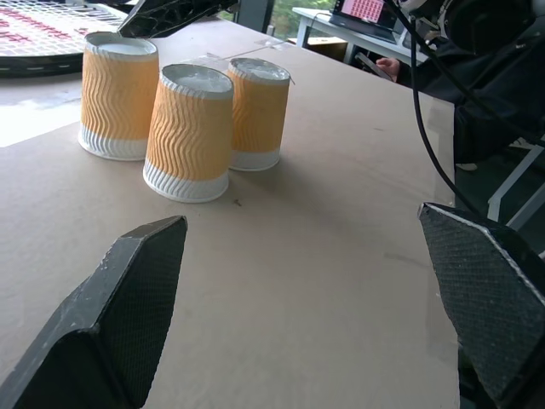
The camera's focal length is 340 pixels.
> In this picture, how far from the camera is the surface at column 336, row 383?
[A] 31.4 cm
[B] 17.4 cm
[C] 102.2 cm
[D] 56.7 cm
[B]
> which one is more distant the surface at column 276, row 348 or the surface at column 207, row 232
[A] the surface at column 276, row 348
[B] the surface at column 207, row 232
[B]
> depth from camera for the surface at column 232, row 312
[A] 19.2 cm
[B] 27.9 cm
[A]
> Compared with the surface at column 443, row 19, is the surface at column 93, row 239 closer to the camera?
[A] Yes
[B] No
[A]
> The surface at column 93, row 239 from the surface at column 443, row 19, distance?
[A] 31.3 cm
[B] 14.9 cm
[A]
